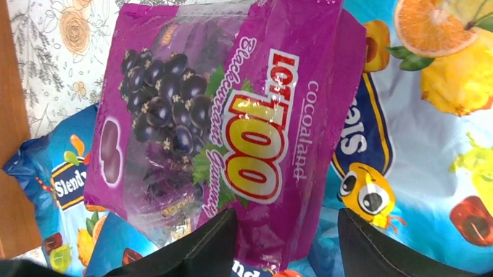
Query: What is the lateral distance, with direction, from the gripper tips to the blue candy bag at (x=465, y=164)?
Options: 85 millimetres to the left | 85 millimetres to the right
Result: 85 millimetres to the right
Query: Which direction and how far sideways to align the fingertips with the magenta grape bag at (x=233, y=74)?
Options: 25 millimetres to the left | 25 millimetres to the right
Result: 25 millimetres to the left
Query: Looking at this photo, what's the depth of the magenta grape bag at (x=233, y=74)?
Options: 223 millimetres | 345 millimetres | 144 millimetres
Result: 144 millimetres
